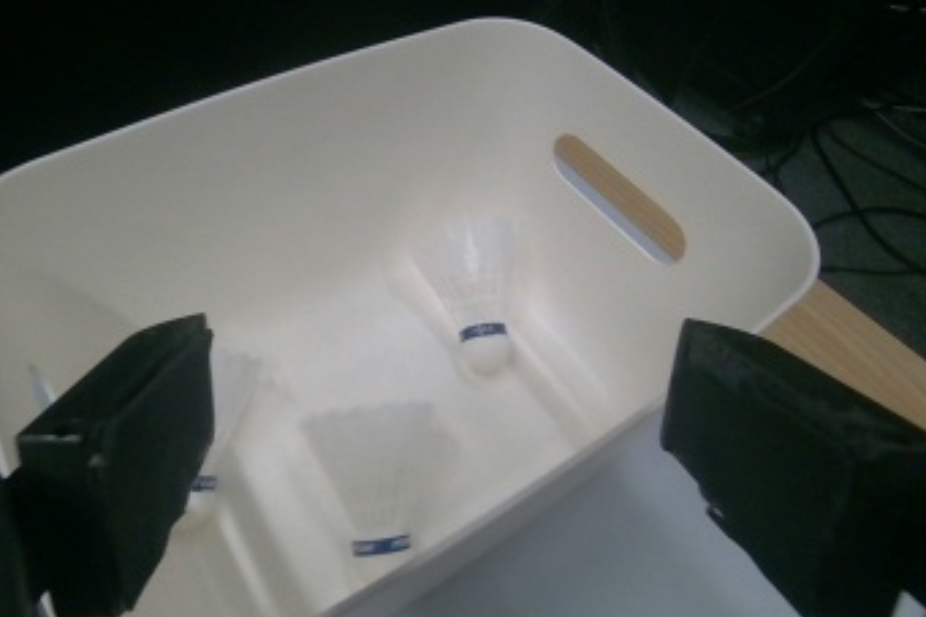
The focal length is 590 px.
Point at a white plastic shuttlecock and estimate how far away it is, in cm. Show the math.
Pixel: (378, 444)
Endpoints: (363, 408), (412, 532)
Apparent size = sqrt((412 - 363)^2 + (532 - 408)^2) = 133 px
True size ≈ 6.8 cm
Depth = focal length * true size / apparent size = 590 * 6.8 / 133 = 30.2 cm
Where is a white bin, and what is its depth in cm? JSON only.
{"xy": [243, 213], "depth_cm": 27.7}
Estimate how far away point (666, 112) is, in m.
0.235
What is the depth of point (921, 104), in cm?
156.8
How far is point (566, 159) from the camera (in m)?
0.460
